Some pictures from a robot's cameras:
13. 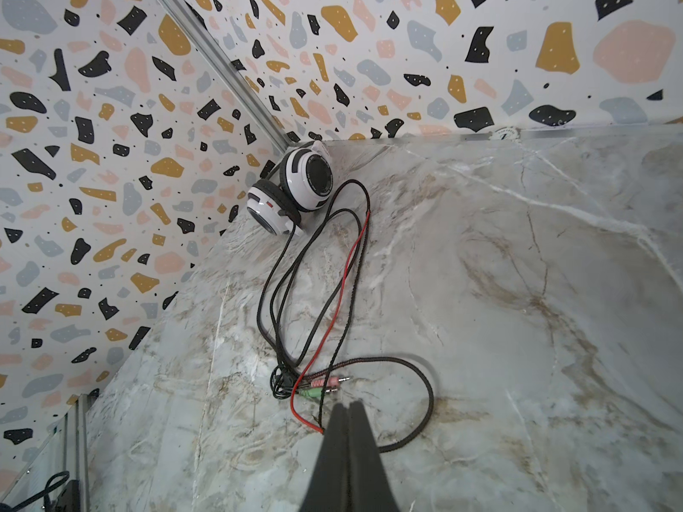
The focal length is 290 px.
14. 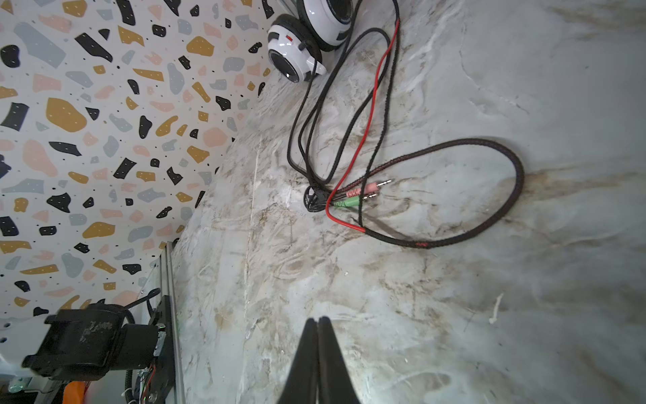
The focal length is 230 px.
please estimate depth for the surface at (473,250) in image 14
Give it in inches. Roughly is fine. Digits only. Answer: 6
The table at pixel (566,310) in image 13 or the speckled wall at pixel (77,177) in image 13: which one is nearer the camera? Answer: table
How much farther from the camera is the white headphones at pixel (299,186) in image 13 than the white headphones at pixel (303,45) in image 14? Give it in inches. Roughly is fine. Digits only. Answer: 4
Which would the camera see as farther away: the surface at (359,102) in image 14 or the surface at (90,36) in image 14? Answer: surface at (90,36) in image 14
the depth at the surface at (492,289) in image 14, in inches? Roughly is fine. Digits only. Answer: 5
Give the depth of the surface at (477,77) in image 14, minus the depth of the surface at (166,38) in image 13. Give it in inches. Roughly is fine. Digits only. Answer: -16
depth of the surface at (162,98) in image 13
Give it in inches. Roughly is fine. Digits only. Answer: 25
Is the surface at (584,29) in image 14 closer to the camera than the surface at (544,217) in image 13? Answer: yes
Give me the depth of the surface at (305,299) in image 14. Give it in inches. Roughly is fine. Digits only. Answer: 9
